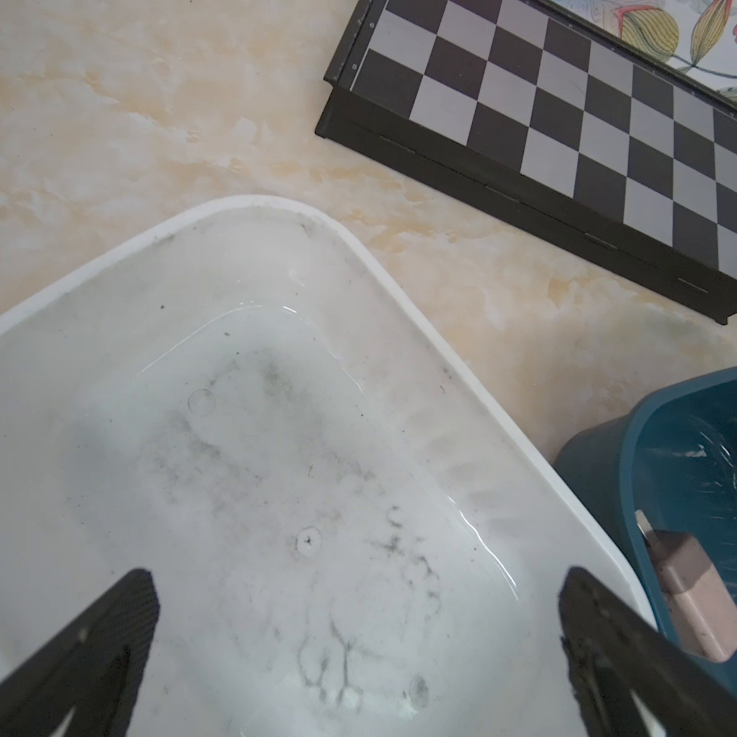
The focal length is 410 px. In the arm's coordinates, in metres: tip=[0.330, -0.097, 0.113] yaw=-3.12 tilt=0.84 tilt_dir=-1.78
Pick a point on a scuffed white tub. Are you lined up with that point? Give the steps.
Scuffed white tub: at (220, 418)
Spot straight below the gripper: (305, 555)
Error right in the picture: about -0.043 m
Error up in the picture: about 0.057 m
Picture right, in the arm's axes = (cos(yaw), sin(yaw)) = (cos(-3.12), sin(-3.12)) = (-1.000, -0.022)
Picture up, in the arm's axes = (-sin(yaw), cos(yaw)) = (0.022, -1.000)
Move = error right * picture right + error up * picture up = -0.043 * (-1.000, -0.022) + 0.057 * (0.022, -1.000) = (0.044, -0.056) m
New position = tip + move = (0.330, -0.097) + (0.044, -0.056) = (0.374, -0.153) m
Length of the move = sqrt(0.044^2 + (-0.056)^2) = 0.071 m
Lined up (within 0.02 m)? 0.071 >= 0.02, so no
